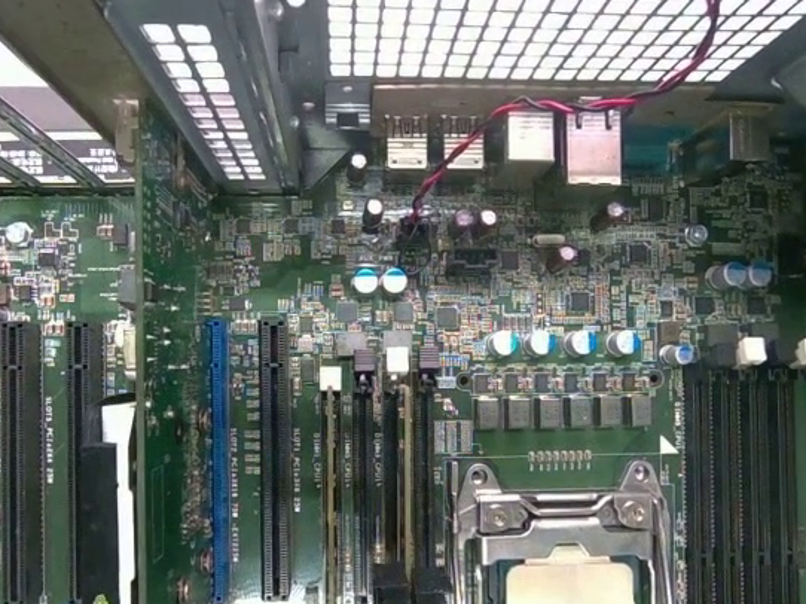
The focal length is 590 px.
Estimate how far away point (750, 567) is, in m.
0.202
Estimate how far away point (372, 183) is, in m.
0.198
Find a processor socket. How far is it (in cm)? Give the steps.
Pixel: (570, 573)
Edge pixels: (506, 600), (633, 599)
Size in pixels = sqrt((633 - 506)^2 + (600 - 599)^2) = 127 px
True size ≈ 4.3 cm
Depth = focal length * true size / size in pixels = 590 * 4.3 / 127 = 20.0 cm
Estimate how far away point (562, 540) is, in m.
0.194
